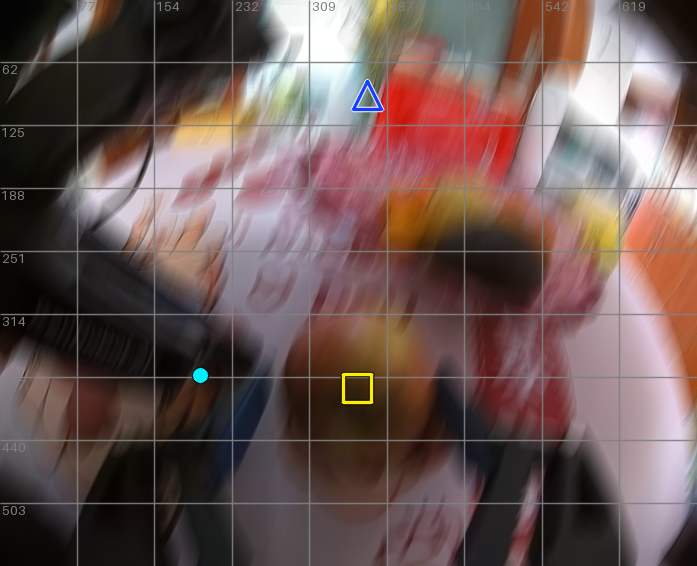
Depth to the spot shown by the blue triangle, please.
50.0 cm or so.
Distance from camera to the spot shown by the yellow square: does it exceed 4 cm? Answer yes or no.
yes
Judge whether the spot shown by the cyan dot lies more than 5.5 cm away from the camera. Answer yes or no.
yes
